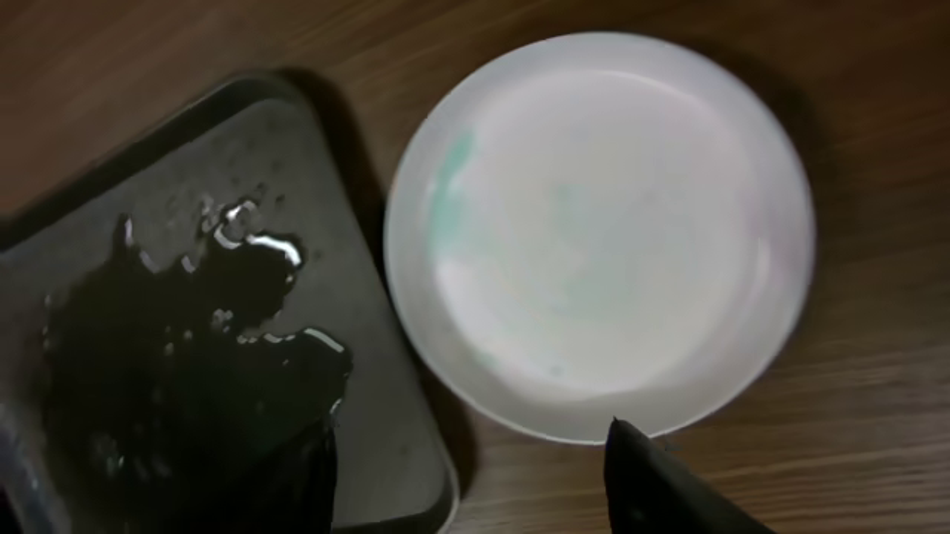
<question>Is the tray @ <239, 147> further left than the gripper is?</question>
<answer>yes</answer>
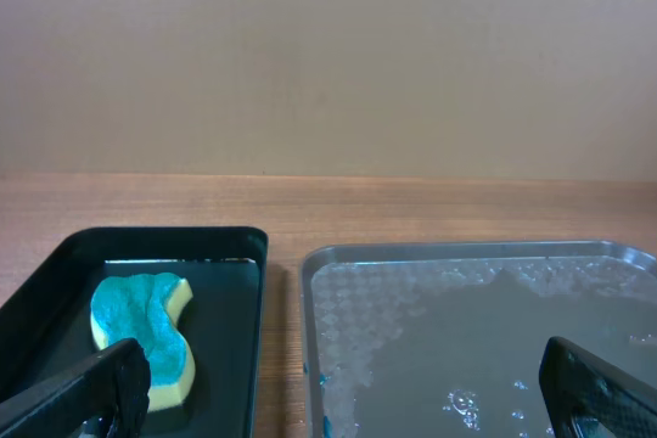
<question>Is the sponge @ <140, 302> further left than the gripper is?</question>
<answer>yes</answer>
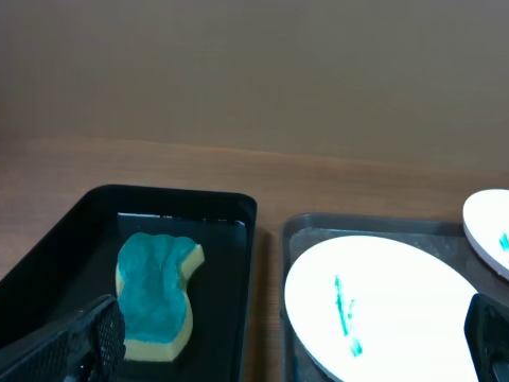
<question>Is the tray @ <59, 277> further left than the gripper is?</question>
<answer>yes</answer>
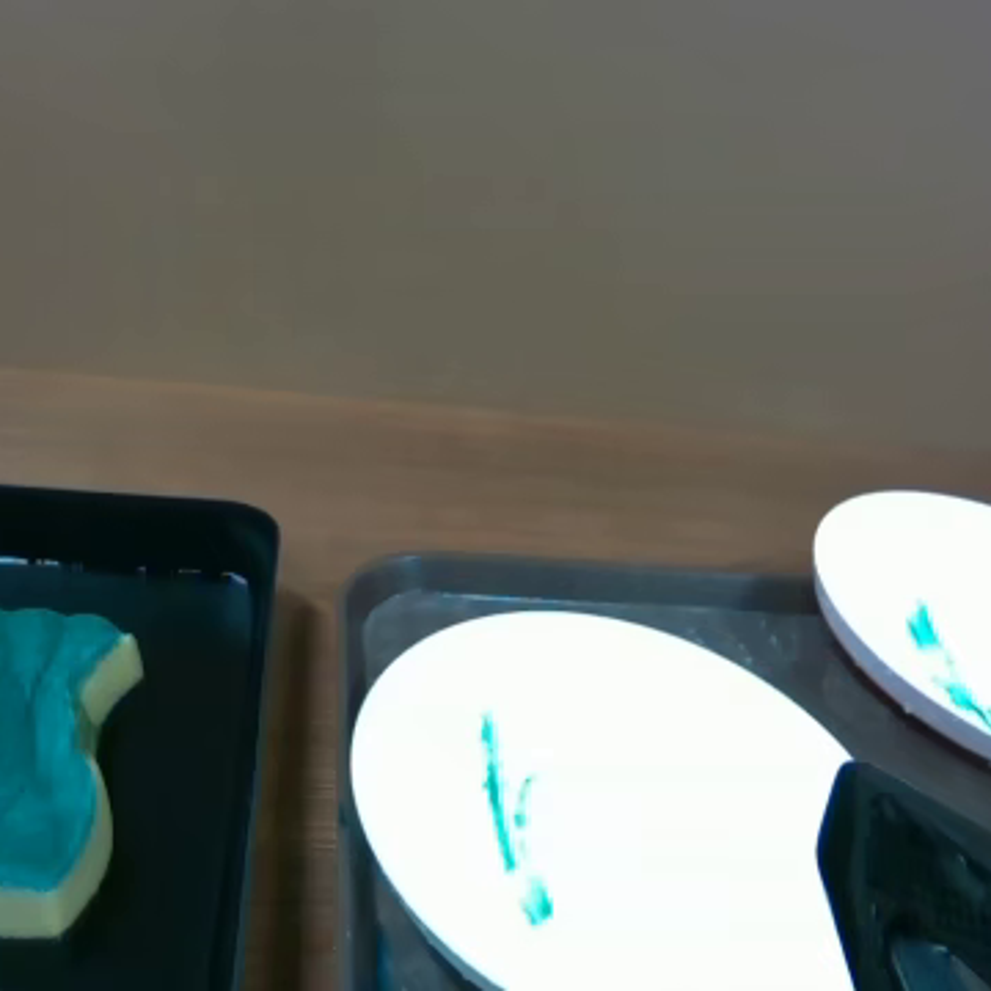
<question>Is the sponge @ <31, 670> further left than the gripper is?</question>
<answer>yes</answer>
